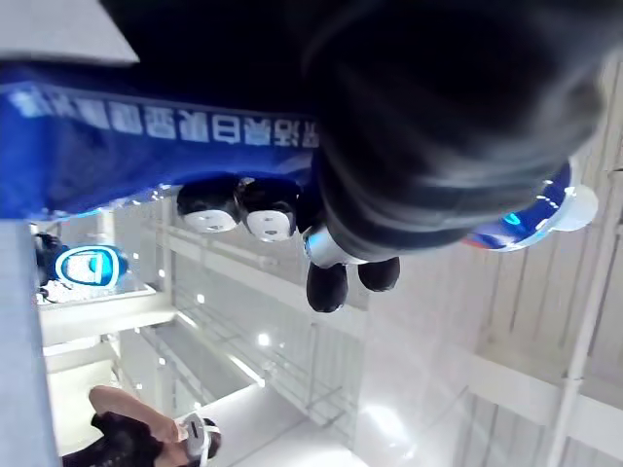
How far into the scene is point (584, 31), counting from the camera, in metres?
Roughly 0.039 metres.
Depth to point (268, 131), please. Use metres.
That's 0.067 metres.
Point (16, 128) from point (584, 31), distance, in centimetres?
10.0 centimetres
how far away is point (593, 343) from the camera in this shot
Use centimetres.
Estimated at 164.4 centimetres.
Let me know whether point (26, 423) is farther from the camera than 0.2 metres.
yes
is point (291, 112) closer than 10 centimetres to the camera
yes
